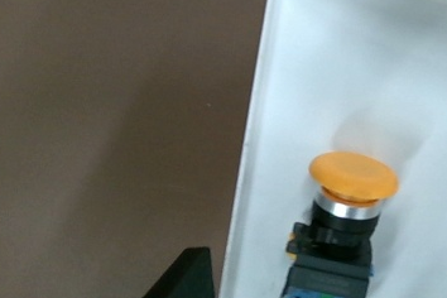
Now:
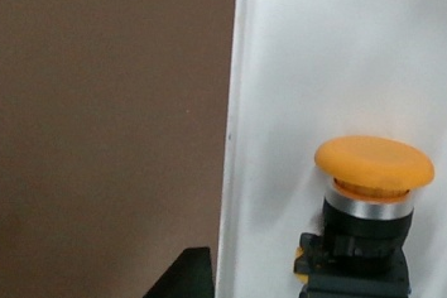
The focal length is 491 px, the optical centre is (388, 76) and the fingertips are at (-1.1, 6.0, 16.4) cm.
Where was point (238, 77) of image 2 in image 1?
[256, 99]
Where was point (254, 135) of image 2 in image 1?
[265, 144]
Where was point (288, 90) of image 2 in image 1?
[296, 114]
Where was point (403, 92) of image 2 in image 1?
[384, 122]
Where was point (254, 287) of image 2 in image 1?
[255, 260]
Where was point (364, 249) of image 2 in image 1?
[339, 239]
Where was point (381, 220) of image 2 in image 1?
[354, 219]
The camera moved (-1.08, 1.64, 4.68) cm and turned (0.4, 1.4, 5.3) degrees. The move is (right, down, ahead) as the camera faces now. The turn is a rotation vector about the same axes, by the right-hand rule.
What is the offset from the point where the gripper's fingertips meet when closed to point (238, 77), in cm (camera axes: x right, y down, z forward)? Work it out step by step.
In image 1: (256, 99)
Lens distortion: small
With the camera's turn undone = (256, 99) rotated by (-0.4, -1.4, -5.3) degrees = (246, 115)
Shift in y = 115 - 77 = 38 px
Pixels from centre = 115 - 76 = 39 px
Depth = (focal length * move down - pixels from centre * move ahead) / shift = (491 * 1.64 - 39 * 4.68) / 38 = (805.24 - 182.52) / 38 = 622.72 / 38 = 16.4 cm
Right of the camera = (x - centre x) * depth / focal length = (238 - 388) * 16.4 / 491 = -5.0 cm
Down from the camera = (y - centre y) * depth / focal length = (77 - 76) * 16.4 / 491 = 0.0 cm
From the fingertips = (right, down, depth) - fingertips = (-5.0, 0.0, 16.4) - (-1.1, 6.0, 16.4) = (-3.9, -6.0, 0.0) cm
Between the fingers? no
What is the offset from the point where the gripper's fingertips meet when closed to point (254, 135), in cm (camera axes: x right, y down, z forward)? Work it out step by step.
In image 1: (265, 144)
Lens distortion: small
With the camera's turn undone = (265, 144) rotated by (-0.4, -1.4, -5.3) degrees = (259, 160)
Shift in y = 160 - 135 = 25 px
Pixels from centre = 160 - 76 = 84 px
Depth = (focal length * move down - pixels from centre * move ahead) / shift = (491 * 1.64 - 84 * 4.68) / 25 = (805.24 - 393.12) / 25 = 412.12 / 25 = 16.5 cm
Right of the camera = (x - centre x) * depth / focal length = (254 - 388) * 16.5 / 491 = -4.5 cm
Down from the camera = (y - centre y) * depth / focal length = (135 - 76) * 16.5 / 491 = 2.0 cm
From the fingertips = (right, down, depth) - fingertips = (-4.5, 2.0, 16.5) - (-1.1, 6.0, 16.4) = (-3.4, -4.0, 0.1) cm
Between the fingers? no
